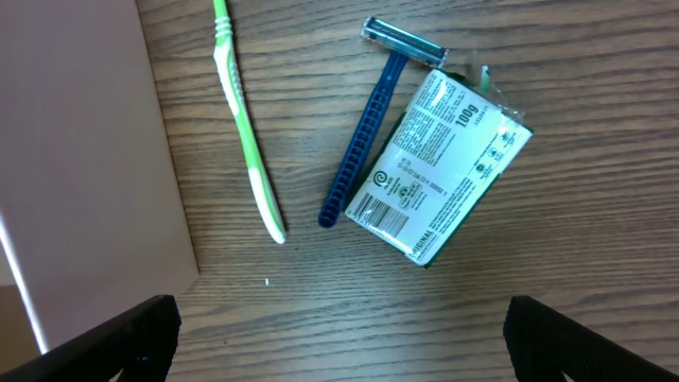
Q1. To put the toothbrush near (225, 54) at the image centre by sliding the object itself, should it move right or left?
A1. Right.

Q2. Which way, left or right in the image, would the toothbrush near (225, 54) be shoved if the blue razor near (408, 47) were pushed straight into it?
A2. Left.

